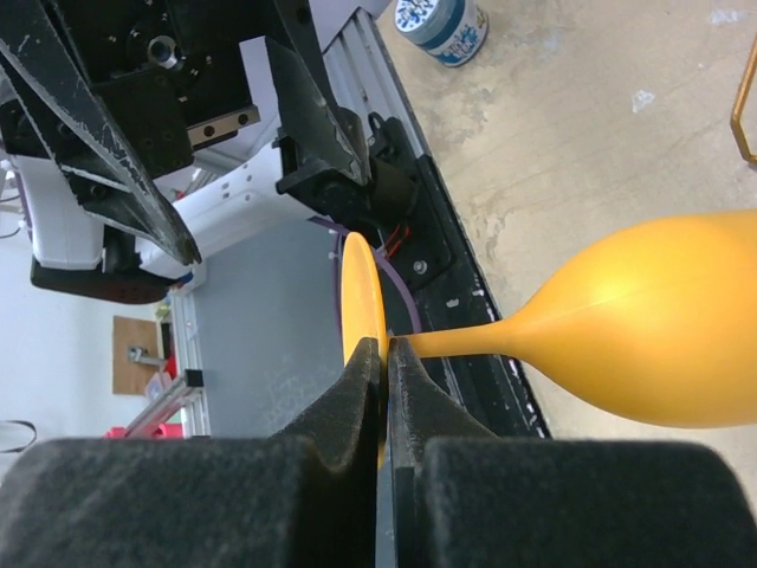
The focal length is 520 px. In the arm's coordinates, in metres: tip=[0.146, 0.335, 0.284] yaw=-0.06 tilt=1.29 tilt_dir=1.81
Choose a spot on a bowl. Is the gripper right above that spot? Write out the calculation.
Bowl: at (707, 312)
Spot straight below the gripper: (441, 353)
Offset right in the picture: about 0.068 m
Offset up in the picture: about 0.009 m
Picture right, in the arm's axes = (cos(yaw), sin(yaw)) = (cos(-0.06), sin(-0.06)) = (0.998, -0.060)
Picture up, in the arm's axes = (-sin(yaw), cos(yaw)) = (0.060, 0.998)
Move = offset right * picture right + offset up * picture up = 0.068 * (0.998, -0.060) + 0.009 * (0.060, 0.998) = (0.068, 0.005) m
Goal = tip + move = (0.146, 0.335) + (0.068, 0.005) = (0.214, 0.340) m
Distance to move = sqrt(0.068^2 + 0.005^2) = 0.068 m
Lined up (within 0.02 m)? 0.068 >= 0.02, so no
